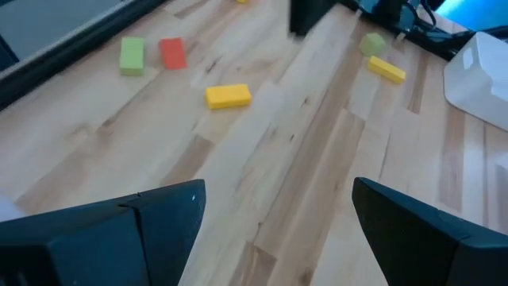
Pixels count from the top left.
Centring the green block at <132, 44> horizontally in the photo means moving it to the right.
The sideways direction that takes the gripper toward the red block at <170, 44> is left.
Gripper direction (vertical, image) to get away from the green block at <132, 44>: down.
